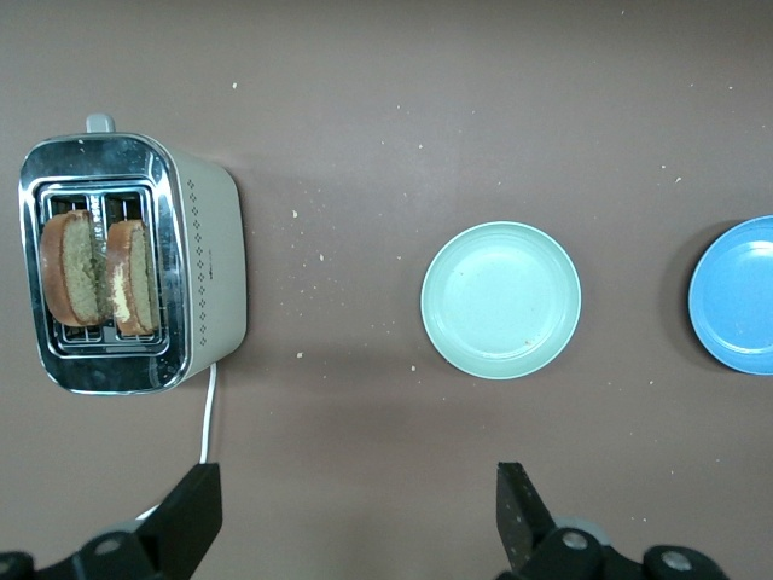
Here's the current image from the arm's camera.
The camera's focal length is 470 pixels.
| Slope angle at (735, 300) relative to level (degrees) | 1 |
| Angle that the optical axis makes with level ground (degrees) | 84 |
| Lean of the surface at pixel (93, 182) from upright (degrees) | 84 |
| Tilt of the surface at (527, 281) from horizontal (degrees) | 3 |
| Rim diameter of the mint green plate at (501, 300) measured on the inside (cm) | 18 |
